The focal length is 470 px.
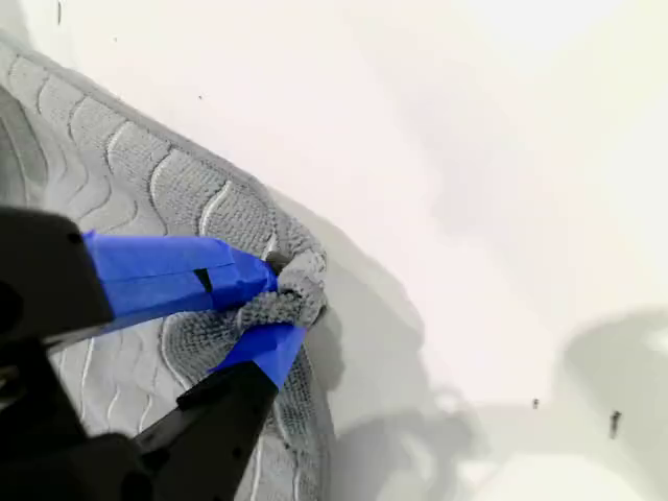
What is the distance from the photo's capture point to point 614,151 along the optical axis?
0.432ft

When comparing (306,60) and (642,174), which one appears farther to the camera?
(306,60)

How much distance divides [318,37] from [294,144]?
0.123 feet

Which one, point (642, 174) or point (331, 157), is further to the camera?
point (331, 157)

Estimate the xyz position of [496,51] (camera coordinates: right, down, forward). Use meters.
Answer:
(0.047, -0.059, 0.140)

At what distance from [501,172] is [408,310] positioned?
0.184ft

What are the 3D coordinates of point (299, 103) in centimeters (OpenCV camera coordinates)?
(-1.4, -5.3, 17.2)

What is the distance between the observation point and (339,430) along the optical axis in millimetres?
188

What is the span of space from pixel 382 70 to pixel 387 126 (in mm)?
18

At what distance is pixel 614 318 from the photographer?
0.139 meters

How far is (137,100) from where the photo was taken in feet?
0.675

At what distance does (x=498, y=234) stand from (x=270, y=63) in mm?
102

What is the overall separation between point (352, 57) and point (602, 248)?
3.91 inches

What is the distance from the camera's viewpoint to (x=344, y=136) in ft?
0.545

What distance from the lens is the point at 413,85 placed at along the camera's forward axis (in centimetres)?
15.3

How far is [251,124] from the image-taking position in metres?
0.182

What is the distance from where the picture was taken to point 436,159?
6.03 inches

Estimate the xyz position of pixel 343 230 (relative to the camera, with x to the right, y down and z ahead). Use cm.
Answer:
(0.2, -0.7, 17.2)

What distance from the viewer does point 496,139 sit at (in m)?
0.144

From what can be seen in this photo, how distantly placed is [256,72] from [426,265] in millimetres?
96

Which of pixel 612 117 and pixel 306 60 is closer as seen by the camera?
pixel 612 117
